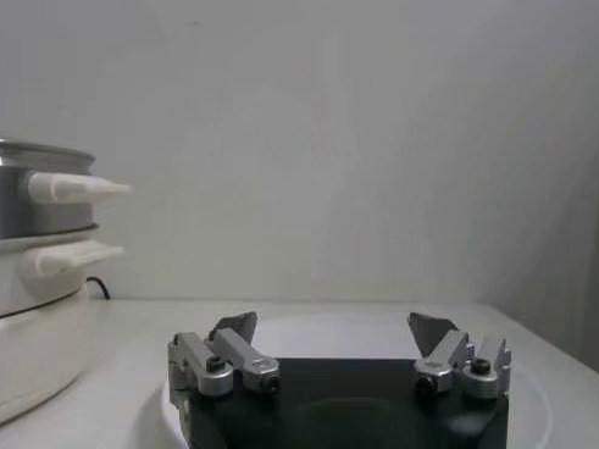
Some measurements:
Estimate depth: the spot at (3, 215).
12.1 in

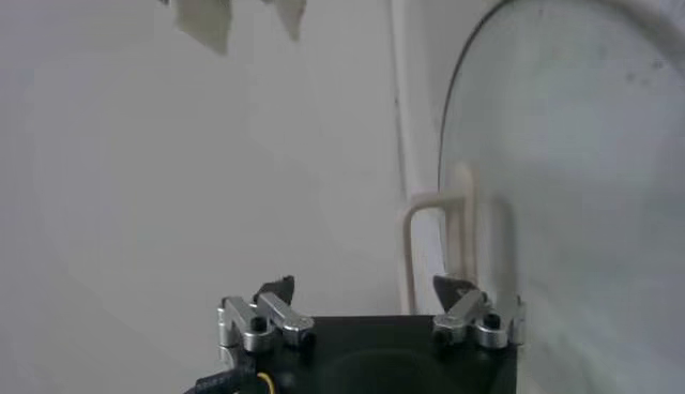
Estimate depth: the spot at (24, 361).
25.4 in

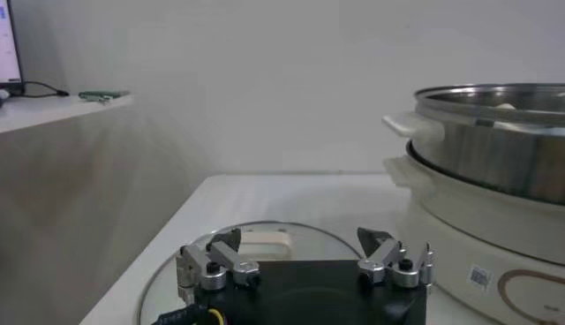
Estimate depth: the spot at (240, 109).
26.8 in

